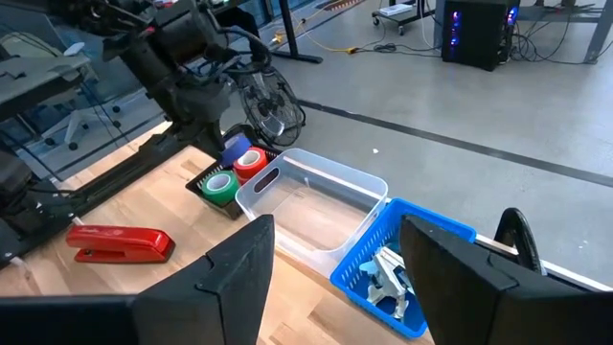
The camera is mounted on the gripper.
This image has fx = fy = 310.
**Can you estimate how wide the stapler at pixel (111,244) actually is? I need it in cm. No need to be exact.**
6

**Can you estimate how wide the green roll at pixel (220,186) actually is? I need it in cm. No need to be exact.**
6

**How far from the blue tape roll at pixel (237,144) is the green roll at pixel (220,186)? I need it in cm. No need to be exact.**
9

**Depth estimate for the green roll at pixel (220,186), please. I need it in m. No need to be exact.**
0.54

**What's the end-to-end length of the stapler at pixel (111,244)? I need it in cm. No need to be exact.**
17

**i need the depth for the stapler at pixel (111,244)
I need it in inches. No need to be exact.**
19

